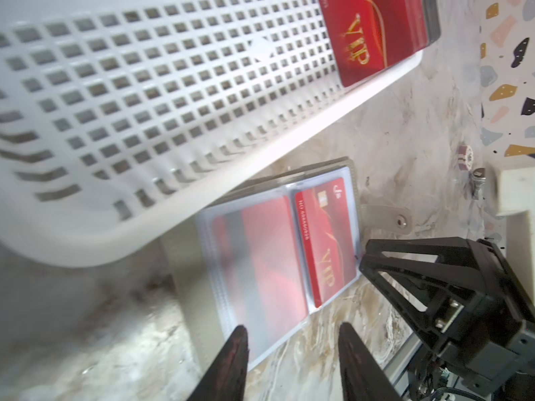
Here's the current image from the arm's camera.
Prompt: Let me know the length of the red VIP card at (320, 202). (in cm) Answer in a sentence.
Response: The length of the red VIP card at (320, 202) is about 8.7 cm.

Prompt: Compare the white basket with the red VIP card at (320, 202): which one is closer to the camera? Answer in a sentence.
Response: From the camera's viewpoint, the closer of the white basket and the red VIP card at (320, 202) is the white basket.

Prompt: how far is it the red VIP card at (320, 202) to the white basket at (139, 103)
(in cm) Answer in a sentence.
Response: Between the red VIP card at (320, 202) and the white basket at (139, 103), the distance is 13.0 cm.

